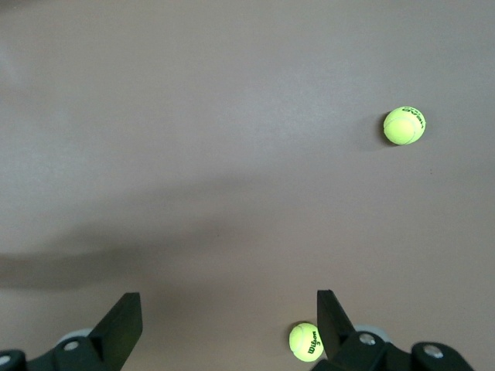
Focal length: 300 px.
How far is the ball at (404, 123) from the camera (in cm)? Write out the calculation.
Actual size: about 6.4 cm
Edges: (404, 107), (404, 144)
Apparent size = 144 - 107 = 37 px
Depth = focal length * actual size / apparent size = 300 * 6.4 / 37 = 51.9 cm
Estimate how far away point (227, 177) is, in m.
0.582
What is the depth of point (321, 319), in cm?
14.0
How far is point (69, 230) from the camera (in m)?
0.599
